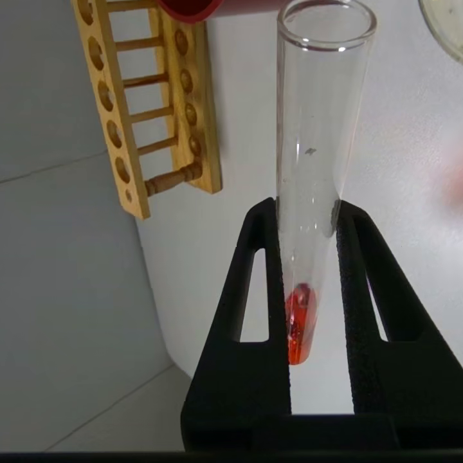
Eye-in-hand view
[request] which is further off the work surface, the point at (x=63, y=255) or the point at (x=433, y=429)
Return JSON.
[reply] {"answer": "point at (x=433, y=429)"}
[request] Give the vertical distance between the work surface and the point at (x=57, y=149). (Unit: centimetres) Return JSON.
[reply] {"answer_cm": 7.2}
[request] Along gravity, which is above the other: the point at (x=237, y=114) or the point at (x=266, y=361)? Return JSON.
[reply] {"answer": "point at (x=266, y=361)"}
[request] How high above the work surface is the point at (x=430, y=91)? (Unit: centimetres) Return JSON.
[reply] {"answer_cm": 0.0}
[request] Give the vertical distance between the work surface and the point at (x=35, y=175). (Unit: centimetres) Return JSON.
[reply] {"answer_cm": 10.5}
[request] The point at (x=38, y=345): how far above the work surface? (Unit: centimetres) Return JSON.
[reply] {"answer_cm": 17.3}
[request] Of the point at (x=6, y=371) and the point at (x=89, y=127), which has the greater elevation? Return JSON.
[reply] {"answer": "point at (x=6, y=371)"}
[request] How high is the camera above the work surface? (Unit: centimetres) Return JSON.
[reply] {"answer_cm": 21.7}
